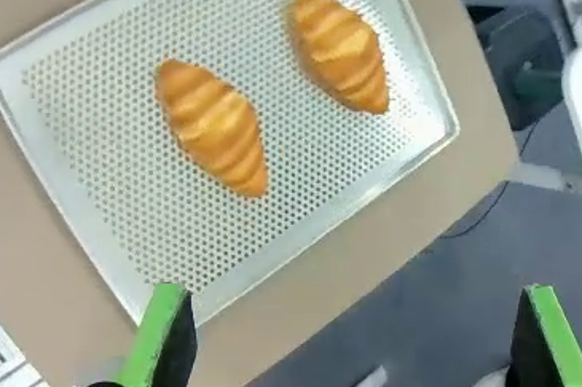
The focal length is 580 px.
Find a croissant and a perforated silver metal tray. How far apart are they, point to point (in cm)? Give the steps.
Croissant: pixel (214, 121), depth: about 47.7 cm
Perforated silver metal tray: pixel (72, 85), depth: about 45.3 cm
Difference across the image: about 12.8 cm
Depth difference = 47.7 - 45.3 = 2.4 cm
Distance = sqrt(difference across the image^2 + depth difference^2) = sqrt(12.8^2 + 2.4^2) = 13.0 cm
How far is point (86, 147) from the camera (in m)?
0.46
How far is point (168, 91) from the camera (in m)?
0.47
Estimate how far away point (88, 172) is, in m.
0.47
